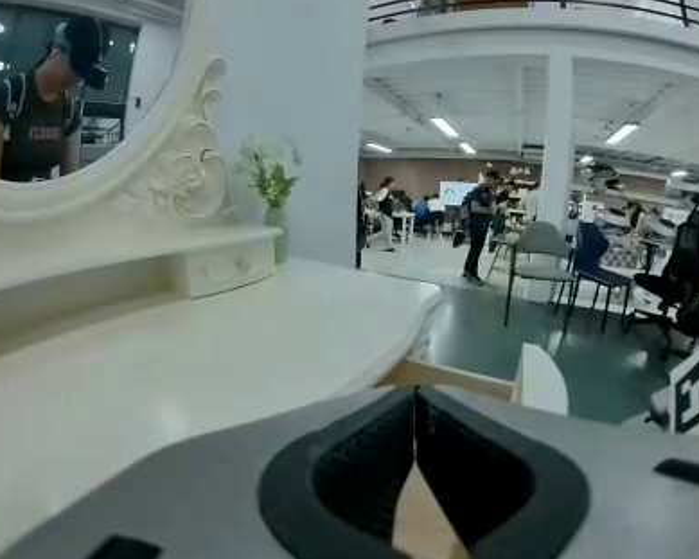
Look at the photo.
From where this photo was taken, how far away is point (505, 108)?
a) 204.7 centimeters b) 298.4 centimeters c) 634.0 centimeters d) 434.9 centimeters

b

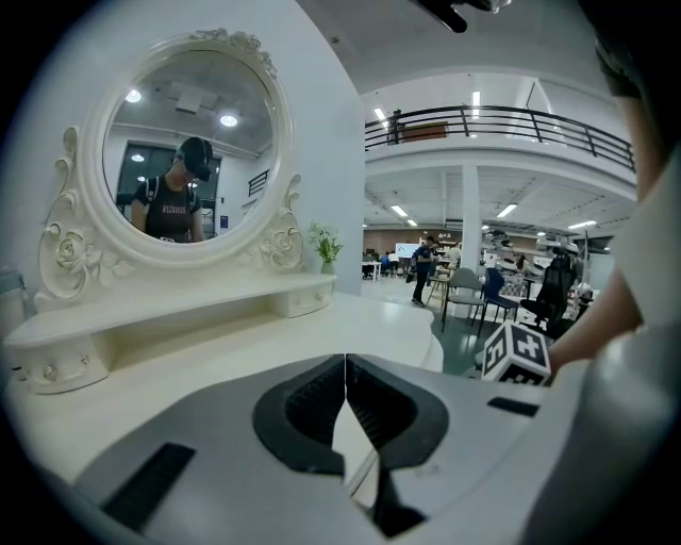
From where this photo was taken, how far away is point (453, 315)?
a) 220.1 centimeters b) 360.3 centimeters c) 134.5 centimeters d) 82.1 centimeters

a

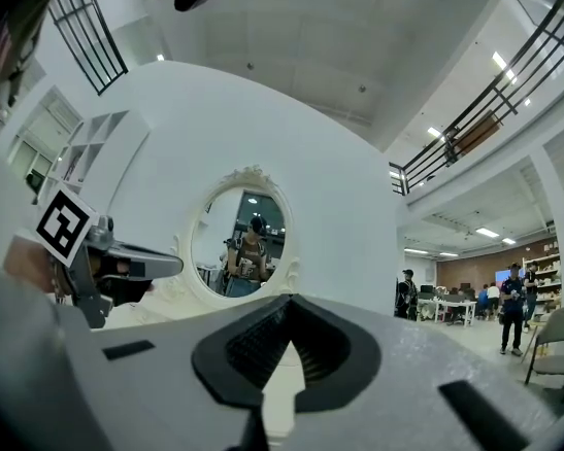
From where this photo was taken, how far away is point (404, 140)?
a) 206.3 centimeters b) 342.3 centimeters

b

